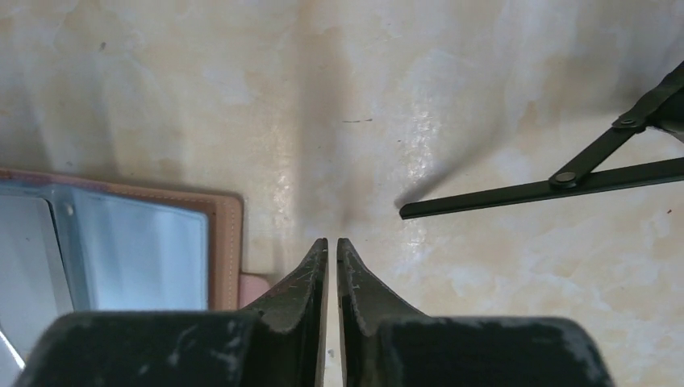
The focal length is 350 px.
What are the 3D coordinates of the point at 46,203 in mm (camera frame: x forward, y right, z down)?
(147, -126, 3)

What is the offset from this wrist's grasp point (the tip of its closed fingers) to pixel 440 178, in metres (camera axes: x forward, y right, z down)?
(0.008, 0.048, -0.028)

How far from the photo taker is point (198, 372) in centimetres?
3.0

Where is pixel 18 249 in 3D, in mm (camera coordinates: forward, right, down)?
(154, -145, 24)

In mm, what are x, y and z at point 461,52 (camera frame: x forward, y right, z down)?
(137, 47, -57)

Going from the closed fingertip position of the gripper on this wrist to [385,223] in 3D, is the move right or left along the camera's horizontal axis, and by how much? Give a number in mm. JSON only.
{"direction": "right", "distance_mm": 24}

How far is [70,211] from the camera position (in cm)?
15.1

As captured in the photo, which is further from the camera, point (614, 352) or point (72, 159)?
point (614, 352)

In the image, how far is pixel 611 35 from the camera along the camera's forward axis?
0.444ft

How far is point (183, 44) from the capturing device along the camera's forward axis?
0.445 ft

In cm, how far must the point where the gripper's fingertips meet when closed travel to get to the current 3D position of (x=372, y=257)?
3.1

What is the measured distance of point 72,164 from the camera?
0.501ft

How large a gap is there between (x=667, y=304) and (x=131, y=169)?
10.92 inches

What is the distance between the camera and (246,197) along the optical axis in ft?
0.522

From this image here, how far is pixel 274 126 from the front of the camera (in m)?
0.148

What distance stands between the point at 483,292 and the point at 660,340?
0.110m

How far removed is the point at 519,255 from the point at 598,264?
0.139 feet

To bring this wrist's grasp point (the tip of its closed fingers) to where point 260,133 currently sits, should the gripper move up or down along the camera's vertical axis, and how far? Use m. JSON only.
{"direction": "up", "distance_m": 0.047}

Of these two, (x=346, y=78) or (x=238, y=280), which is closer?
(x=346, y=78)

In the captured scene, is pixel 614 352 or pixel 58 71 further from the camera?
pixel 614 352

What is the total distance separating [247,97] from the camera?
5.63 inches

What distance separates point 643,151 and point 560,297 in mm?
81

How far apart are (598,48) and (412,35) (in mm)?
75

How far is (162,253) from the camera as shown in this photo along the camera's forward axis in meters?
0.154

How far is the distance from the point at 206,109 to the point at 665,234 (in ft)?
0.731
